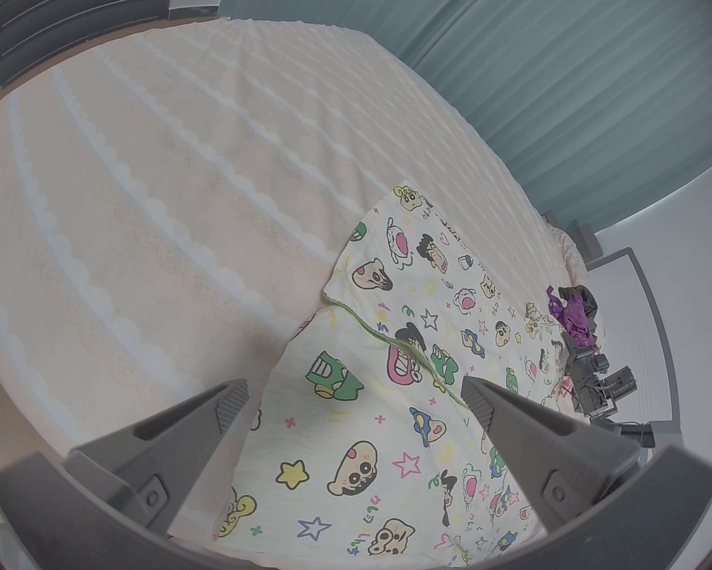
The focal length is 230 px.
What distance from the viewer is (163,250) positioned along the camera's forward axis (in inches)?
5.38

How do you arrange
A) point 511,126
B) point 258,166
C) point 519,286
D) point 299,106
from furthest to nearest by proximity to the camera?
point 511,126
point 519,286
point 299,106
point 258,166

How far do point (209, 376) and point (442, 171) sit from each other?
1.697ft

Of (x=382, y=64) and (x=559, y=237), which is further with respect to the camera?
(x=559, y=237)

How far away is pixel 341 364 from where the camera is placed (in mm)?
177

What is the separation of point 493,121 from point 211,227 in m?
1.55

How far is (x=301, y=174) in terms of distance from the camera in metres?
0.23

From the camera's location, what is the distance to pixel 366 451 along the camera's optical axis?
16.2 cm

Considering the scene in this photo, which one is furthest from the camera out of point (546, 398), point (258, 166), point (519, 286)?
point (519, 286)

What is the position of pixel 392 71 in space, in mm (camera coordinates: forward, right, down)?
(596, 129, -736)

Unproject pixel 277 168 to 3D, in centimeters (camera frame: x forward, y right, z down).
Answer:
(21.5, -8.3, -12.2)

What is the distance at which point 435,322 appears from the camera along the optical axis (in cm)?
25.7

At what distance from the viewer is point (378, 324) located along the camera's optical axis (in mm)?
209

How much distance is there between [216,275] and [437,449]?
10.45 inches

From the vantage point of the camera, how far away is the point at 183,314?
0.441 feet

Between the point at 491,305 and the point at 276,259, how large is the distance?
1.093 feet

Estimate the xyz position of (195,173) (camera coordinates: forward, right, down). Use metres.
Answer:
(0.166, -0.145, -0.099)

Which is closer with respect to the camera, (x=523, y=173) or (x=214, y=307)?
(x=214, y=307)

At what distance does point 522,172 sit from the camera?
1.17m

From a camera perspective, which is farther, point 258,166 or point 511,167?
point 511,167

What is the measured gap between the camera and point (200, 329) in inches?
5.45

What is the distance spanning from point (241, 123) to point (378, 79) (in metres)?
0.50

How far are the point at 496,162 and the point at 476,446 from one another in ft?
3.60
